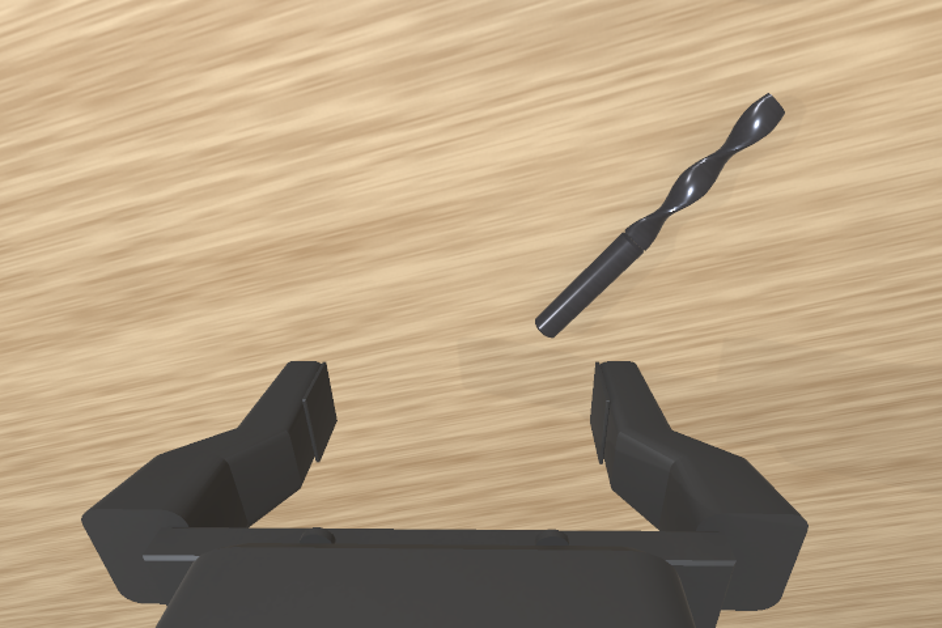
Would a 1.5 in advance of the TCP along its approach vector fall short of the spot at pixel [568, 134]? No.
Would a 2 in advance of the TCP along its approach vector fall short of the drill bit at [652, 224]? No.
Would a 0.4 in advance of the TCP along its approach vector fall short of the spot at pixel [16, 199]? Yes.
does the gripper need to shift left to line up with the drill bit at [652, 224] No.
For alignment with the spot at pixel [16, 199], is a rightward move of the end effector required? No.
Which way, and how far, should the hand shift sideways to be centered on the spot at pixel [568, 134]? 24 mm right.
